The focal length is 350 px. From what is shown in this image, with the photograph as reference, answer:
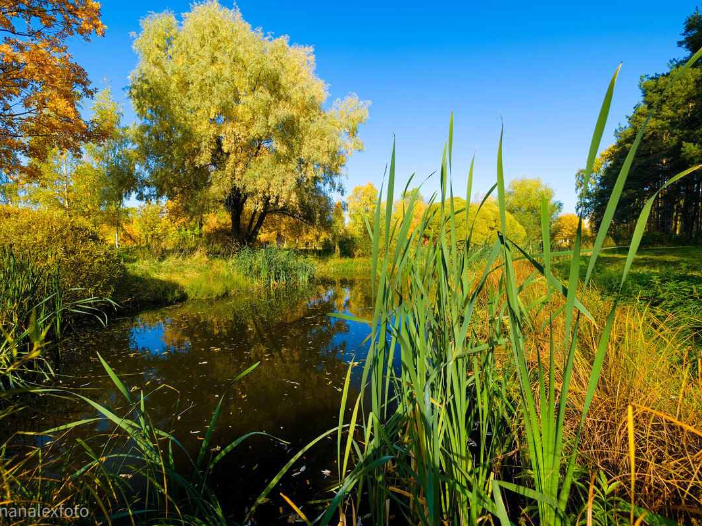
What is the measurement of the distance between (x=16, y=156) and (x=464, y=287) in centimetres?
1034

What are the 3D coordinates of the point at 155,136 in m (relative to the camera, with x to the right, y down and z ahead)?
(-6.84, -4.43, 12.03)

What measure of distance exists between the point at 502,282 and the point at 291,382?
2699 mm

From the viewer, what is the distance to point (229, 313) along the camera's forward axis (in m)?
6.72

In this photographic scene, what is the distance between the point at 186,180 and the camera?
12.4 m

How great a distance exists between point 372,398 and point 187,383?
296 centimetres

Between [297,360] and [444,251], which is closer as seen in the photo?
[444,251]

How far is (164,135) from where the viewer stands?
11977 mm

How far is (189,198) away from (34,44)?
20.3ft

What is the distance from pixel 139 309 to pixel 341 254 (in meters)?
14.3

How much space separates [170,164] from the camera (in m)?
11.9

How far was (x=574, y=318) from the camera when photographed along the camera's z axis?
3.16 metres

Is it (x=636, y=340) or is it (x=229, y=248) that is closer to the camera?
(x=636, y=340)

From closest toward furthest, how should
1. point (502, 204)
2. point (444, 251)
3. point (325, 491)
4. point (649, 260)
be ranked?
point (502, 204) < point (444, 251) < point (325, 491) < point (649, 260)

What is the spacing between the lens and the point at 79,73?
732 centimetres

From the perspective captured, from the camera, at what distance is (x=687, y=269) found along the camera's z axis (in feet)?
20.3

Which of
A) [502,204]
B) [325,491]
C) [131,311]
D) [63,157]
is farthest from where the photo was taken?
[63,157]

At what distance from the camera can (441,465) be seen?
1.45 m

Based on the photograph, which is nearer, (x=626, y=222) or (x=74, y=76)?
(x=74, y=76)

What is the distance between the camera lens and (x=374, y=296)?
1.16 meters

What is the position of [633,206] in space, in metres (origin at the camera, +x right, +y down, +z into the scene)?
(17.02, -3.45, 21.93)

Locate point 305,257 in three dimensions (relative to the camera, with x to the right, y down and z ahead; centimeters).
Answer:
(-209, -26, 1592)

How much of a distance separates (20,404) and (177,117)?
41.9 feet
